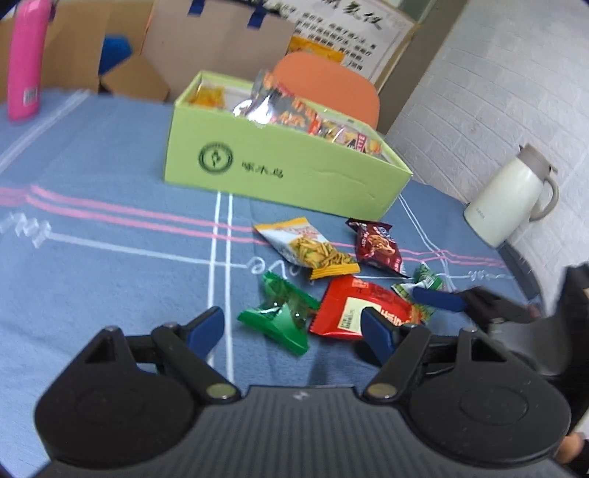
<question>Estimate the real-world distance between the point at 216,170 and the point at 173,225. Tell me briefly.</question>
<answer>Looks like 7.4 centimeters.</answer>
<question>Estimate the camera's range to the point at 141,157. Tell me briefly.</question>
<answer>Roughly 26.7 centimeters.</answer>
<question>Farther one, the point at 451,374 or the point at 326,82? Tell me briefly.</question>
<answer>The point at 326,82, I'd say.</answer>
